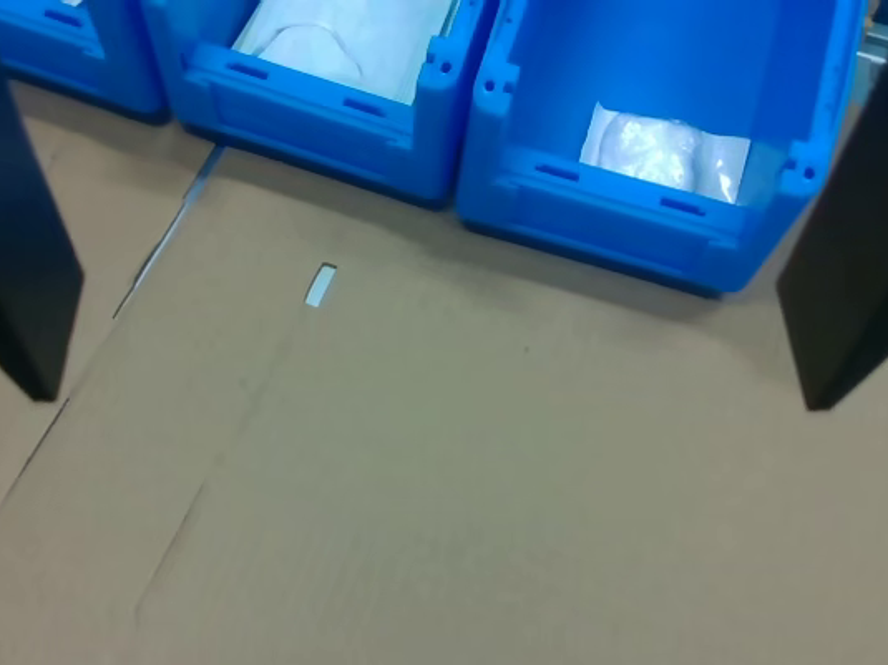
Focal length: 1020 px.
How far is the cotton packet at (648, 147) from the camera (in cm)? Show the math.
Physical size ≈ 8.1 cm
Edge pixels: (590, 133), (743, 172)
Size in pixels = sqrt((743 - 590)^2 + (172 - 133)^2) = 158 px
Depth = focal length * physical size / size in pixels = 1020 * 8.1 / 158 = 52.3 cm
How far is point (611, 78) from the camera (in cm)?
57.6
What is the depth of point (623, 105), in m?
0.57
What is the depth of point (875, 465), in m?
0.48
